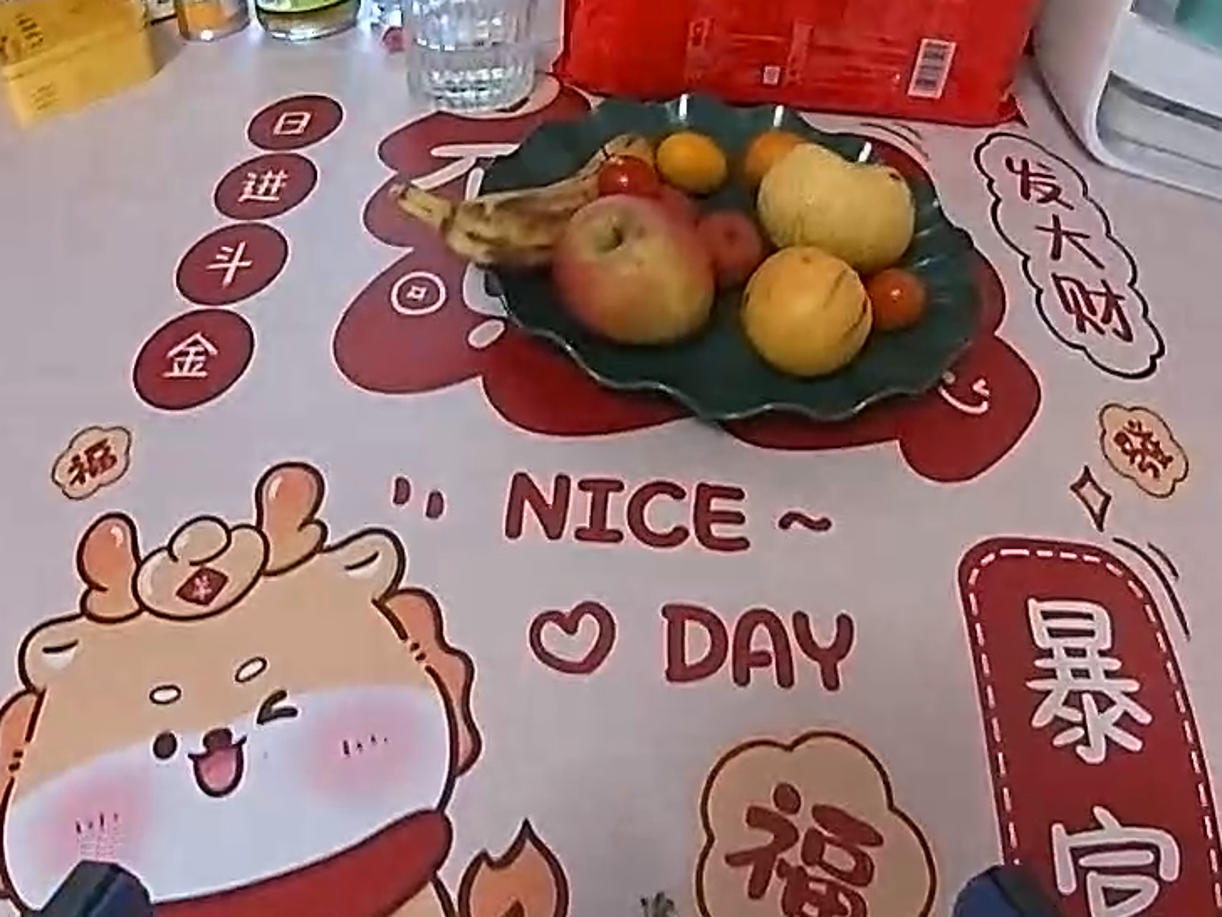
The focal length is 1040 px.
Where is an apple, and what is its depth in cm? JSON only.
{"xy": [635, 271], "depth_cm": 38.7}
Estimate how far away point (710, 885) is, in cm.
31.0
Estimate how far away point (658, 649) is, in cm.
35.7
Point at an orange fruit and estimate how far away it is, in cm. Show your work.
Position in the image: (808, 313)
Opposite edges: (759, 266), (852, 358)
Span in pixels = √((852 - 759)² + (358 - 266)²) = 131 px
Physical span ≈ 5.3 cm
Depth = focal length · physical span / span in pixels = 1040 · 5.3 / 131 = 42.1 cm
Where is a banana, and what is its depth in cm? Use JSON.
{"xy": [506, 229], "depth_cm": 41.4}
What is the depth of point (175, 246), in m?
0.479
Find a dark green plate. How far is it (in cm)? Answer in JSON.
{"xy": [950, 296], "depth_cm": 43.8}
